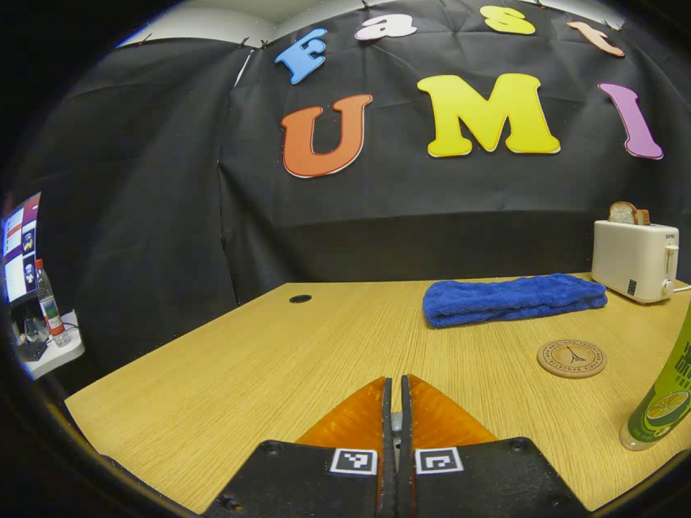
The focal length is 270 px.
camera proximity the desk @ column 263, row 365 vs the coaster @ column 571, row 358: the coaster
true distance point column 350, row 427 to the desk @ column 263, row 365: 25.6 centimeters
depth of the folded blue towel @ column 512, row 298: 32.3 centimeters
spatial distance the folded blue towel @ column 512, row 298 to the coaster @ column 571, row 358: 15.0 centimeters
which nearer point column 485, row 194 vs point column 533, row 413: point column 533, row 413
